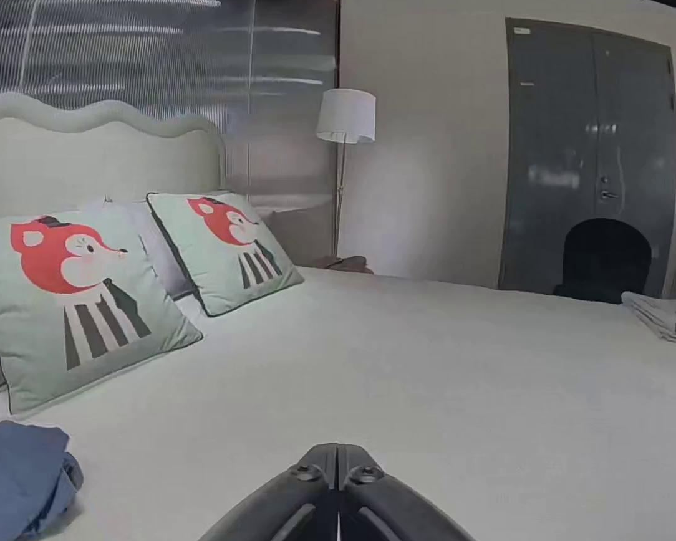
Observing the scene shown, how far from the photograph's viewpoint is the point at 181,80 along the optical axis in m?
1.294

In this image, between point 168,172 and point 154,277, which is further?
point 168,172

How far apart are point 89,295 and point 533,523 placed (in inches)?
29.11

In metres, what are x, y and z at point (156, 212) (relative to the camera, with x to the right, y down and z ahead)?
(-0.509, -0.168, 0.912)

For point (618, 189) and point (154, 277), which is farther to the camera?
point (618, 189)

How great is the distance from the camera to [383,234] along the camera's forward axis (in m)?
2.872

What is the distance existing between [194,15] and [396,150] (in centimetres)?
182.8

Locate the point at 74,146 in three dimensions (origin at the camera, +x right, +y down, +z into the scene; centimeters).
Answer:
(-80.1, -39.3, 85.1)

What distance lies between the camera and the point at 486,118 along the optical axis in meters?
2.402

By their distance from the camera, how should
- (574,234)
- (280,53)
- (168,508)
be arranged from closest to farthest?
(168,508), (574,234), (280,53)

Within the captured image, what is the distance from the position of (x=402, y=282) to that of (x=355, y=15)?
2667 millimetres

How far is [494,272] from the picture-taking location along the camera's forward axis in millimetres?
2603

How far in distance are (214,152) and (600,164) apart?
2615 mm

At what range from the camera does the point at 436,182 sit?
8.657ft

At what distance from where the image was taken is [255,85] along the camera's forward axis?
70.65 inches

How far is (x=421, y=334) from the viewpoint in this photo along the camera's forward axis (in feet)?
2.498

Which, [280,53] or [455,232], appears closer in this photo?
[280,53]

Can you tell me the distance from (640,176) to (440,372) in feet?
8.910

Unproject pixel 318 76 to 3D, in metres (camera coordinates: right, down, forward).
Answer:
(-0.151, -1.484, 2.469)

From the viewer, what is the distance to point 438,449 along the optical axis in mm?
392

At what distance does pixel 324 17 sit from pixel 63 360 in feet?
9.821

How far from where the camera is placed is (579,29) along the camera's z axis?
1.934m

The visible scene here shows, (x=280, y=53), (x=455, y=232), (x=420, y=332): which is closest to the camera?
(x=420, y=332)
